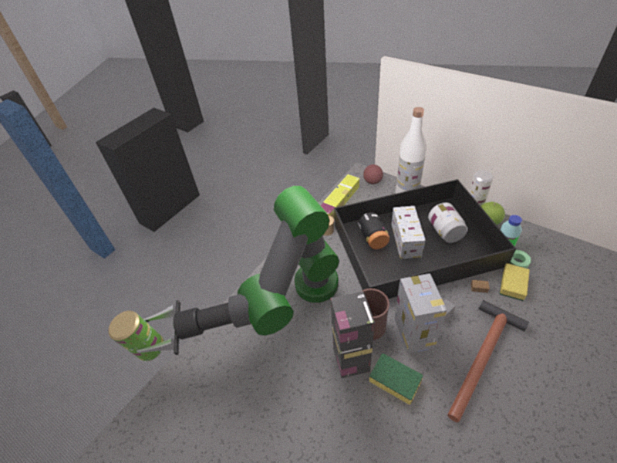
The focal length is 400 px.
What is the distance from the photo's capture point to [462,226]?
1.112 metres

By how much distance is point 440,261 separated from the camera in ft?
3.664

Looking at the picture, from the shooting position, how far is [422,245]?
3.584 feet

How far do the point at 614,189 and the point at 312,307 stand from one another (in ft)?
3.099

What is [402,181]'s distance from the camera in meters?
1.259

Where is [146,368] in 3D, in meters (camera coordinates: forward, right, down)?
(1.961, -0.791, 0.667)

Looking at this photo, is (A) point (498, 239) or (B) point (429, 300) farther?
(A) point (498, 239)

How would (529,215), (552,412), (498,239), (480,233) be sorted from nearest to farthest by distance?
(552,412)
(498,239)
(480,233)
(529,215)

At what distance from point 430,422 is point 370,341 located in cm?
21.7

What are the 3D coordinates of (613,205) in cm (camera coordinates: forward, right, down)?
(120.3, 91.2, -7.7)

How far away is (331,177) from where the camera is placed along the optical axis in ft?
9.390

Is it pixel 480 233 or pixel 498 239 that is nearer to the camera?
pixel 498 239

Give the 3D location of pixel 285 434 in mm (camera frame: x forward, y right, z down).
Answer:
(839, -47, 422)

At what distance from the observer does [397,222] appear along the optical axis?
1.132 meters

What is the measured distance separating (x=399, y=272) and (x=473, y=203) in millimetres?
315

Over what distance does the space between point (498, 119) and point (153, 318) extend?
44.33 inches

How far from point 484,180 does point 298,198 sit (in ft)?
1.958

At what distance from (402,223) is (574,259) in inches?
18.50

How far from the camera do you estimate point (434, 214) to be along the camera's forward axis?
1.160 meters

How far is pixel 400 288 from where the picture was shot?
899 millimetres

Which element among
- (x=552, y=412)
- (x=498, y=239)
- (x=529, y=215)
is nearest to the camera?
(x=552, y=412)

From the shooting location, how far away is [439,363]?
0.919 m
